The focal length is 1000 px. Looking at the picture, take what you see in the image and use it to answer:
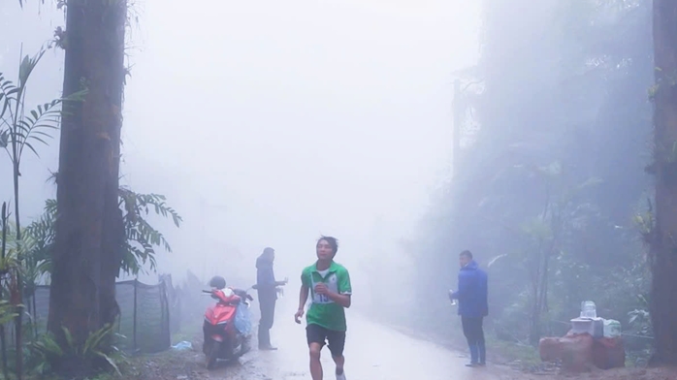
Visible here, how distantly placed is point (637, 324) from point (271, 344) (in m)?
7.33

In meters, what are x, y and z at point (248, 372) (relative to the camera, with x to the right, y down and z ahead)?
(-1.25, 2.53, 13.76)

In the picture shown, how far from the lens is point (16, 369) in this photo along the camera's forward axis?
10.5 meters

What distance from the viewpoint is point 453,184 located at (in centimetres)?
4315

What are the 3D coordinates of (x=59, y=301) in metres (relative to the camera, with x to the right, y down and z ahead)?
(-3.23, 1.30, 11.31)

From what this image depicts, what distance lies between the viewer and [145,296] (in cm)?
1770

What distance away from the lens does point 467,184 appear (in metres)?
41.0

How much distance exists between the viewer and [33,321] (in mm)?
11285

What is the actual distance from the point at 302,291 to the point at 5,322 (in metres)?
2.96

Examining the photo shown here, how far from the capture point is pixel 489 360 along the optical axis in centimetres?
1787

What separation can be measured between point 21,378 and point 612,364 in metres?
8.34

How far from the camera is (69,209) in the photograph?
11416mm

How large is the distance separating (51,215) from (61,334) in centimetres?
156

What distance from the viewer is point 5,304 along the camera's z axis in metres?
9.22

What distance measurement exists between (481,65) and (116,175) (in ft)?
99.2

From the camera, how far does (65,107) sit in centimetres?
1095

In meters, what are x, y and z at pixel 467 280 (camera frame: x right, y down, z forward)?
(1.88, 1.35, 15.23)
